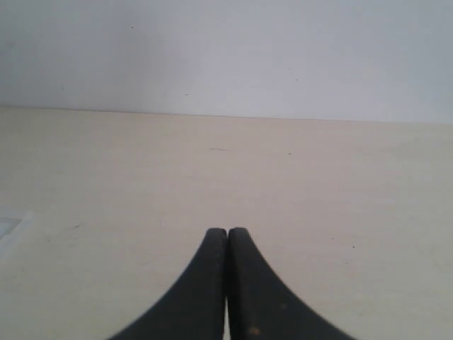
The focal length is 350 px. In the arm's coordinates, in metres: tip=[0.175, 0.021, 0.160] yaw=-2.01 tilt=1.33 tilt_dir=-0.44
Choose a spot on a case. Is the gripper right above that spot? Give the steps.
Case: at (10, 228)
Going straight down, the gripper lands: below the picture
Error right in the picture: about -0.247 m
Error up in the picture: about 0.213 m
Picture right, in the arm's axes = (cos(yaw), sin(yaw)) = (cos(-2.01), sin(-2.01)) = (-0.425, -0.905)
Picture up, in the arm's axes = (-sin(yaw), cos(yaw)) = (0.905, -0.425)
Move = error right * picture right + error up * picture up = -0.247 * (-0.425, -0.905) + 0.213 * (0.905, -0.425) = (0.298, 0.133) m
Target = tip + move = (0.175, 0.021) + (0.298, 0.133) = (0.473, 0.154) m
Distance to move = sqrt(0.298^2 + 0.133^2) = 0.326 m
Lined up (within 0.02 m)? 0.326 >= 0.02, so no
